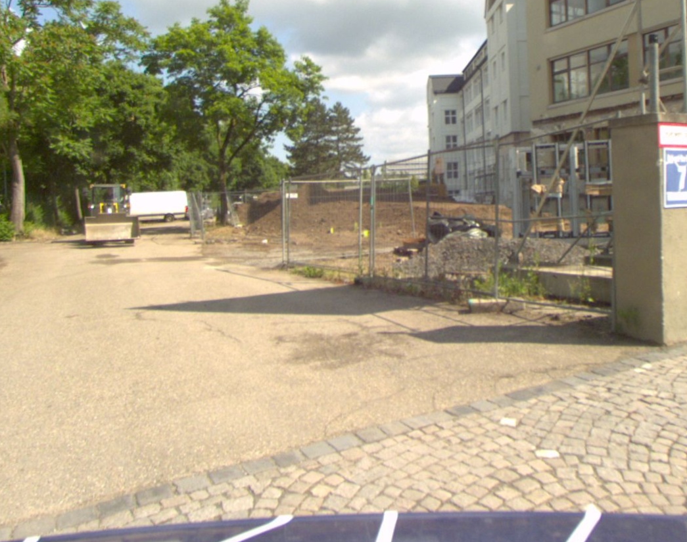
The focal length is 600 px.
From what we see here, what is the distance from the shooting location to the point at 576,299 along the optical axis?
6973 millimetres

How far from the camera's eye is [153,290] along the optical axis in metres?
11.5

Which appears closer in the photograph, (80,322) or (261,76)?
(80,322)

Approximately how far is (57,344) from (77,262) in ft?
38.4

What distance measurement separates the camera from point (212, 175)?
79.8m

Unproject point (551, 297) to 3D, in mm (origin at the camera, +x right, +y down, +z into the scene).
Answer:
(2623, 324, 7366)

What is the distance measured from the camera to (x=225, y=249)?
21.1m

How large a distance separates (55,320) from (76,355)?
241cm

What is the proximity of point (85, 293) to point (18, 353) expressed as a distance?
473 centimetres

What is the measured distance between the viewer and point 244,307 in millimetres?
9040

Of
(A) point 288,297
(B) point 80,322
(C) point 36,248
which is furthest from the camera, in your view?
(C) point 36,248

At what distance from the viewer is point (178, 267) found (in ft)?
52.4

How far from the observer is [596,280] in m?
6.83

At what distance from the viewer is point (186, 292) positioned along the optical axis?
36.0ft

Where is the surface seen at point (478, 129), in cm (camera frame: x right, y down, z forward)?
(1783, -1860, 7549)

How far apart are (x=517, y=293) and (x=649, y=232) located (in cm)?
285

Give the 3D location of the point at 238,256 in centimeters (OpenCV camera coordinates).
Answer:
(-312, -50, 1852)

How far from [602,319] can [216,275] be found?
9295mm

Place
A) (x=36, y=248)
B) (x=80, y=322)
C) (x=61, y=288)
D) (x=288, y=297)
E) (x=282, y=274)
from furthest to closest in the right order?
(x=36, y=248) > (x=282, y=274) > (x=61, y=288) > (x=288, y=297) > (x=80, y=322)

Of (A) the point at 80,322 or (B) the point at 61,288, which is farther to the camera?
(B) the point at 61,288

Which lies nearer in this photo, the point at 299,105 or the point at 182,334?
the point at 182,334

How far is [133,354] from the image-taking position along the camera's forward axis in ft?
21.1

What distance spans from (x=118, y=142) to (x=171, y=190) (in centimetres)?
2353
